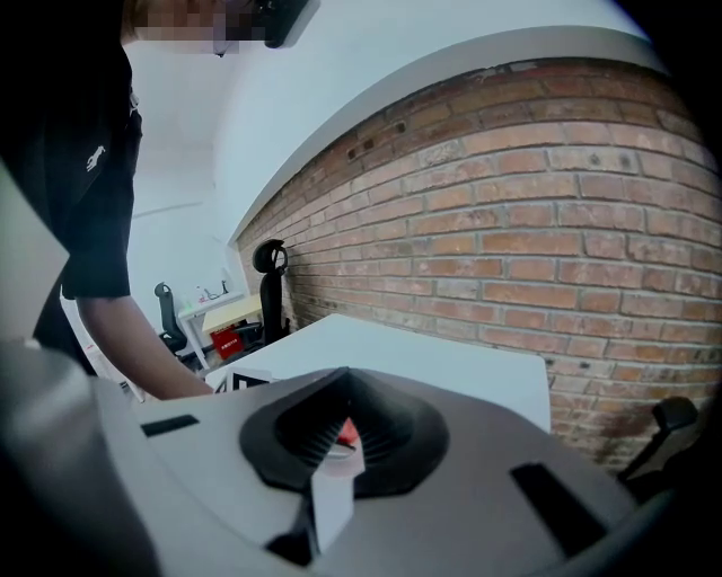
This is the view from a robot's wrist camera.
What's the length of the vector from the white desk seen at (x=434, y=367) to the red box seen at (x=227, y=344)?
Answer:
around 2212 millimeters
